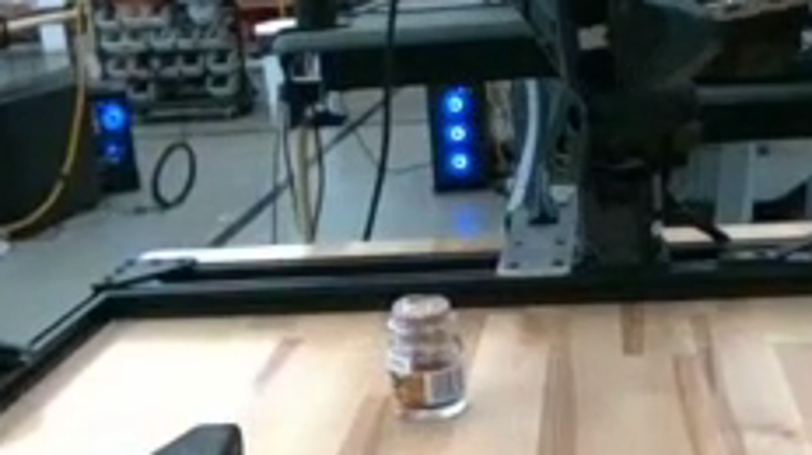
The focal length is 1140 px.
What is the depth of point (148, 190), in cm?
511.2
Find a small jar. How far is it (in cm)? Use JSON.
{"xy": [428, 341], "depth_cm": 60.4}
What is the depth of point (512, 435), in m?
0.583
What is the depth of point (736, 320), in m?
0.713
